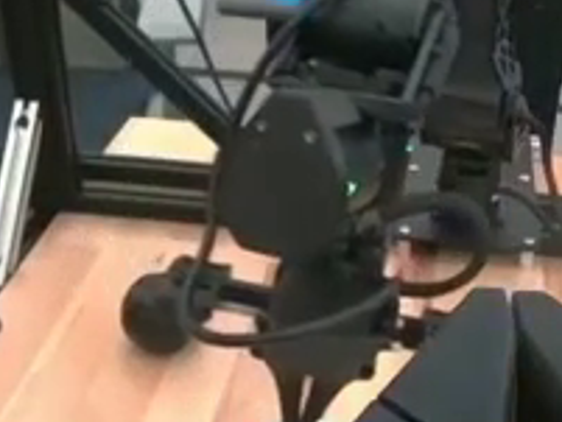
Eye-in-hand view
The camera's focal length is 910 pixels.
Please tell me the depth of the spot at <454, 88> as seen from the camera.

0.711 metres

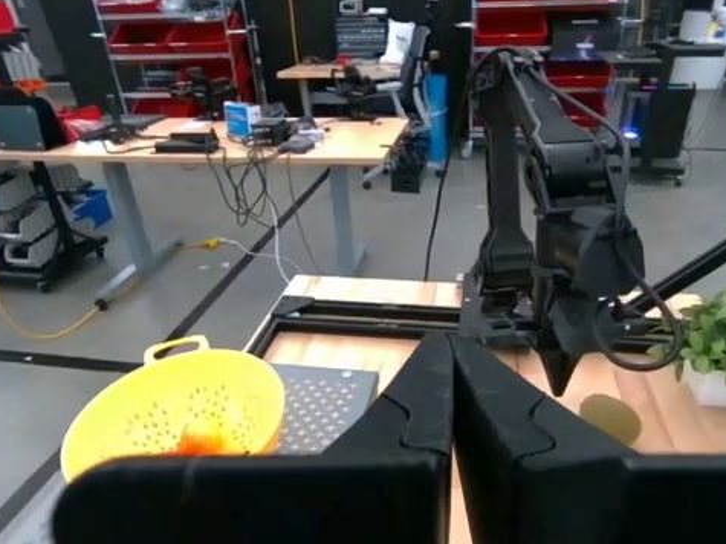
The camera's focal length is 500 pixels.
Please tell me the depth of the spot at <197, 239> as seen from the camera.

3.251 metres

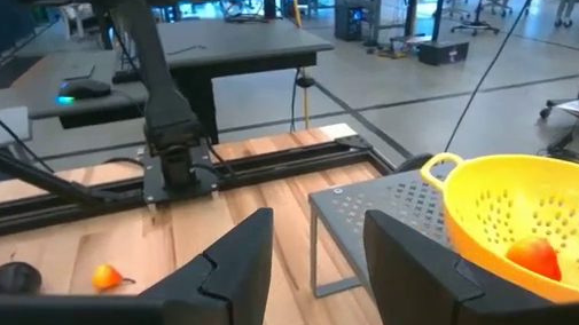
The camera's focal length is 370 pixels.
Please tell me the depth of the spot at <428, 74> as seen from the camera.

3.971 metres

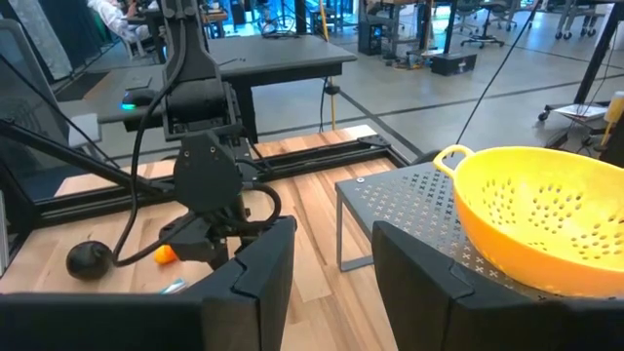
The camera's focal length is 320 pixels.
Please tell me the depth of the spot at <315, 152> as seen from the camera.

0.744 metres

